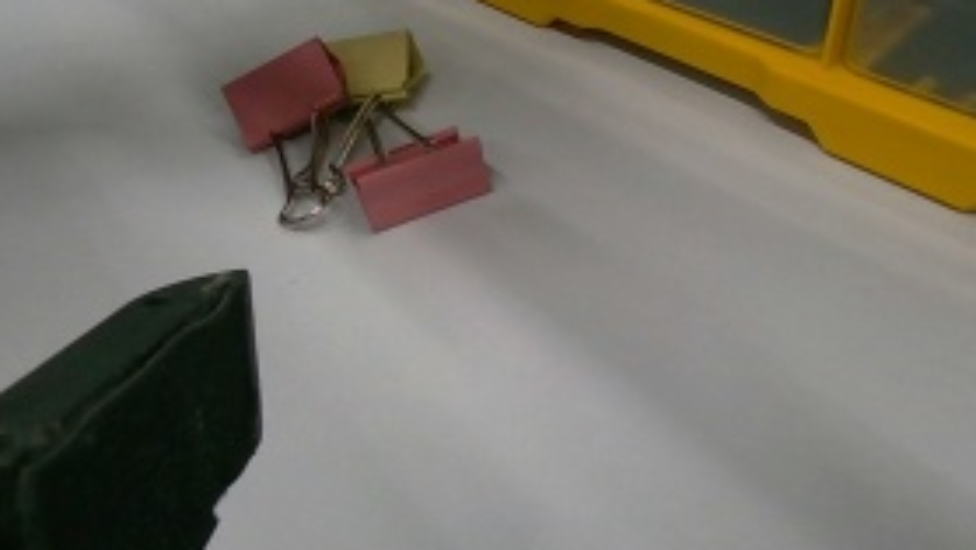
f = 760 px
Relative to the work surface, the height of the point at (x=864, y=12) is 4.6 cm.
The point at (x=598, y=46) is 0.0 cm above the work surface.
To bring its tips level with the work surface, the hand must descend 8.1 cm.
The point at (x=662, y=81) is 0.0 cm above the work surface.
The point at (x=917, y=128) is 2.2 cm above the work surface.
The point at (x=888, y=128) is 1.8 cm above the work surface.
